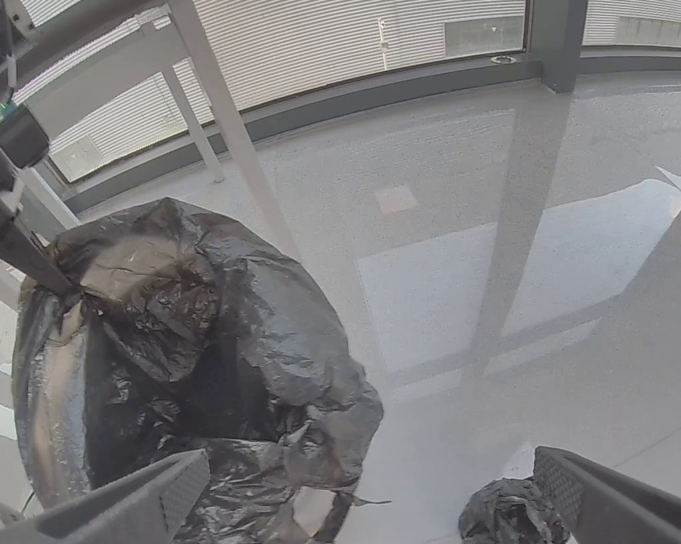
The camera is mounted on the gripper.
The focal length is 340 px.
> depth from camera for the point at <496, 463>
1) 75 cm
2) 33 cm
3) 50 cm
2
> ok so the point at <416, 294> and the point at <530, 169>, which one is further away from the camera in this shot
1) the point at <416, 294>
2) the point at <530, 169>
2
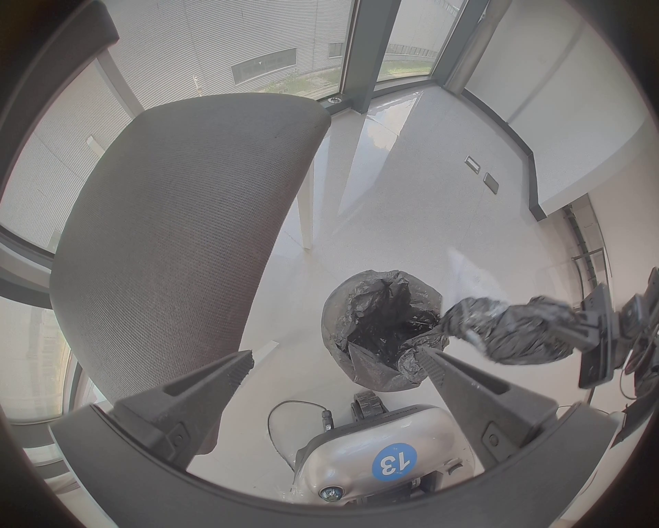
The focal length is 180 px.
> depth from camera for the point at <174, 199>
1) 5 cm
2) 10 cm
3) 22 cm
2
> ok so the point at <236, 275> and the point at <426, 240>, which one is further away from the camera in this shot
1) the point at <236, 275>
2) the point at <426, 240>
2
